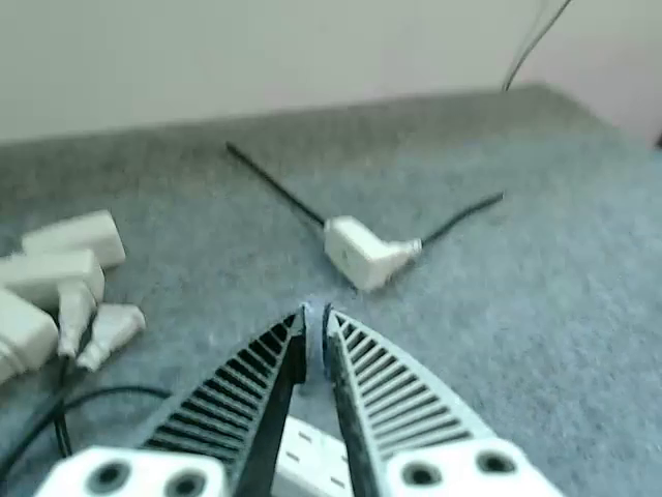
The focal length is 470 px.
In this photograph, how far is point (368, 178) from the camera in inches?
15.81

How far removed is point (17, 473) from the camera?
193 mm

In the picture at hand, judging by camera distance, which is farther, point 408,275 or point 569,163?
point 569,163

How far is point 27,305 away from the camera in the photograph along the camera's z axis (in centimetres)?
22.1

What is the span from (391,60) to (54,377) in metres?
0.437

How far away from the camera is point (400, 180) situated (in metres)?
0.407

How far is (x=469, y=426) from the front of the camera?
0.260ft

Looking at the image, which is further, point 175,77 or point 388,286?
point 175,77

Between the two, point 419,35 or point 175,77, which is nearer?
point 175,77

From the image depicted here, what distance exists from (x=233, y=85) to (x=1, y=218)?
22.6cm

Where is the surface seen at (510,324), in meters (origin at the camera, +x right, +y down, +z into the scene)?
(0.114, 0.049, 0.298)

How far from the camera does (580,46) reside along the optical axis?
65.2 centimetres

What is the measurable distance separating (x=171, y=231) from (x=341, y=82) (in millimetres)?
272

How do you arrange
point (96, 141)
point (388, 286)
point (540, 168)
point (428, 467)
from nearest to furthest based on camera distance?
point (428, 467) → point (388, 286) → point (96, 141) → point (540, 168)

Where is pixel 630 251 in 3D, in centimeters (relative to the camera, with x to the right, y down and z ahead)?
(24.3, 0.3, 37.9)

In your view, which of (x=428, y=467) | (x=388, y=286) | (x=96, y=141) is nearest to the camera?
(x=428, y=467)

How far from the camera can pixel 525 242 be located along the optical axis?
1.200 ft

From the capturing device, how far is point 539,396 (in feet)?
0.859

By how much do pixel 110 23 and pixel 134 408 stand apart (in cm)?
29.1

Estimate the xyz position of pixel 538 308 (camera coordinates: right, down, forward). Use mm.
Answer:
(139, 41, 313)

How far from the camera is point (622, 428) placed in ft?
0.837

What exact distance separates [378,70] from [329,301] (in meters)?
0.319

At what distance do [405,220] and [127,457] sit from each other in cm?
31.2
